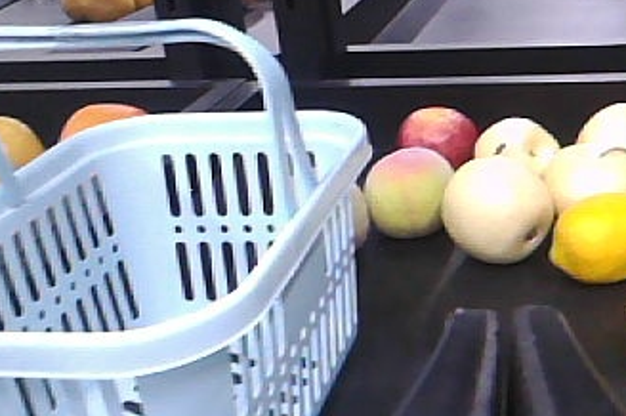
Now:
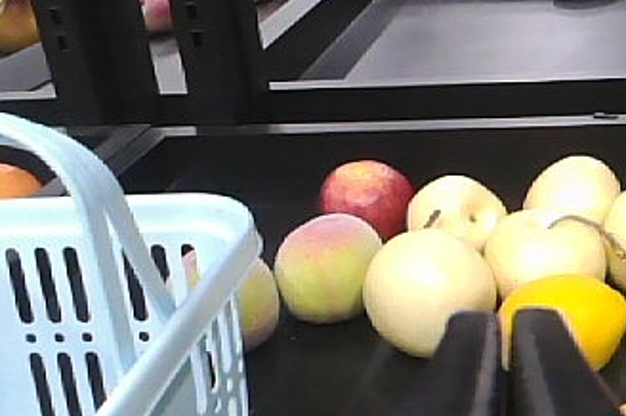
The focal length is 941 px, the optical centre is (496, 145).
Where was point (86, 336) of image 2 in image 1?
[224, 228]
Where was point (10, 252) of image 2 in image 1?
[166, 157]
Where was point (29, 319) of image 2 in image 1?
[177, 213]
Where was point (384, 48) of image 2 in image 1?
[443, 21]
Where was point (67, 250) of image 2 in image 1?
[213, 156]
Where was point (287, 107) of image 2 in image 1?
[364, 65]
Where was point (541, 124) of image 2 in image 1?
[589, 80]
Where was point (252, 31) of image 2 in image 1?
out of view
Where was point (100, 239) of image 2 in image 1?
[277, 120]
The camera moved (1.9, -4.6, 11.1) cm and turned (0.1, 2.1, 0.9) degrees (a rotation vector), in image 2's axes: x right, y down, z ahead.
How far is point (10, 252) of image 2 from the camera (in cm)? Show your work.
In image 1: (166, 157)
Lens distortion: too large to triangulate
Depth ≈ 52.7 cm
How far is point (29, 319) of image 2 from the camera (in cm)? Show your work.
In image 1: (177, 213)
Lens distortion: too large to triangulate
Depth ≈ 54.1 cm
